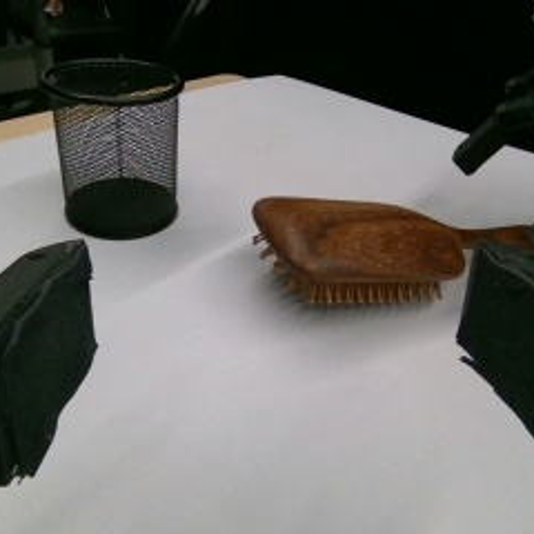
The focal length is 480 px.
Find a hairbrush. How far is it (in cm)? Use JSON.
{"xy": [359, 239], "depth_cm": 28.4}
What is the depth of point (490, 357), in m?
0.094
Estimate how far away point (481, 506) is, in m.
0.205
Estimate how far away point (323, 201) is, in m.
0.306
